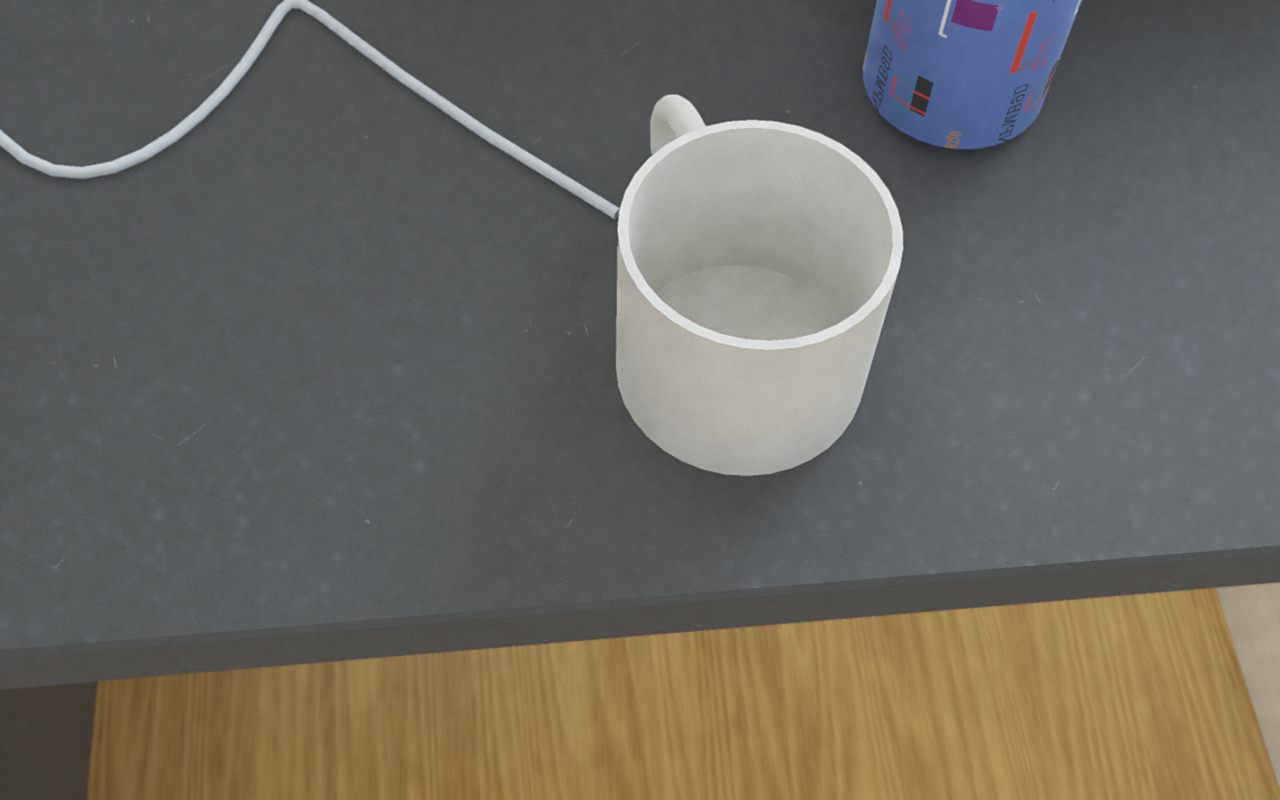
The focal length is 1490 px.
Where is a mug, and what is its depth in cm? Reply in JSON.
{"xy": [749, 273], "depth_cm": 53.3}
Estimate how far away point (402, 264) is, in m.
0.536
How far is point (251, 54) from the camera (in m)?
0.581
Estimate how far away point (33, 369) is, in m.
0.511
